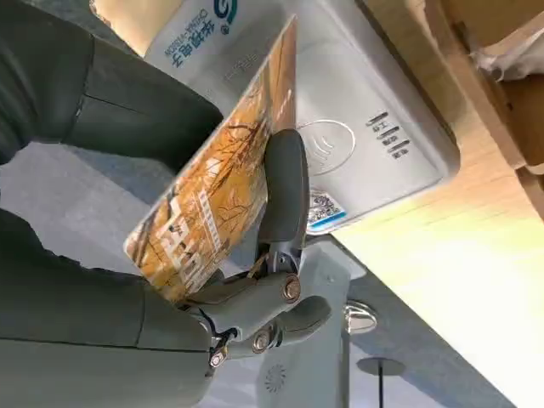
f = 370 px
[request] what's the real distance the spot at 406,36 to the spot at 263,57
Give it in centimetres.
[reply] 5.9 centimetres.
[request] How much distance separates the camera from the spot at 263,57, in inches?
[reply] 5.2 inches.
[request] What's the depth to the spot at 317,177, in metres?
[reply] 0.167 metres.
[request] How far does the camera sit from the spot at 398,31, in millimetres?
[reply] 146 millimetres.
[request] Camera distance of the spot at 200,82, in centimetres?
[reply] 14.4 centimetres.
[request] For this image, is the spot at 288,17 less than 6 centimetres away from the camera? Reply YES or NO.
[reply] NO.
